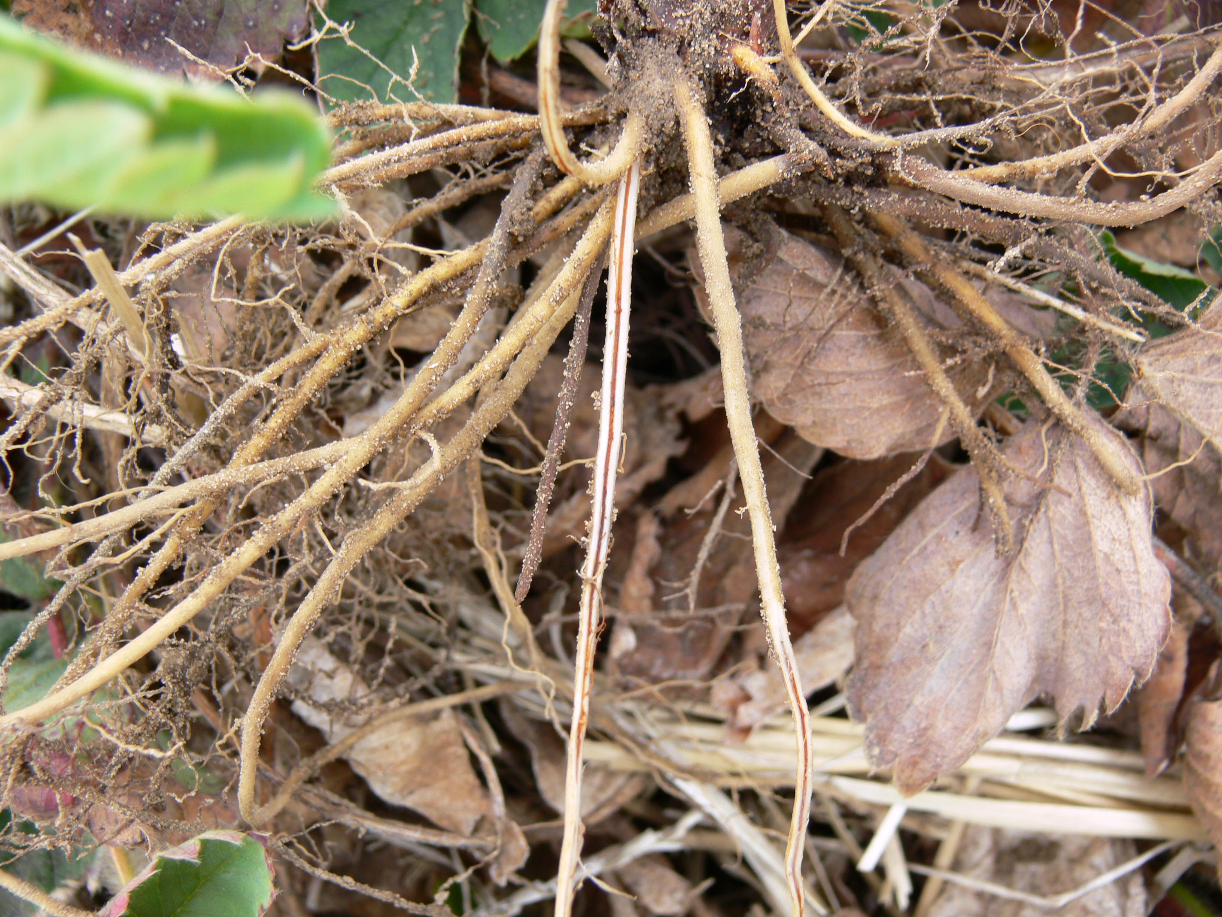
[INFO] the green leaf seen at (1155, 274) → the surface at (1025, 741) length: 8 cm.
[INFO] camera-to-green leaf seen at (1155, 274) distance: 14 cm.
[INFO] the surface at (381, 124) range from camera: 12 cm.
[INFO] farther item, the surface at (1025, 741) vs the thin fibrous root seen at (403, 297): The surface at (1025, 741).
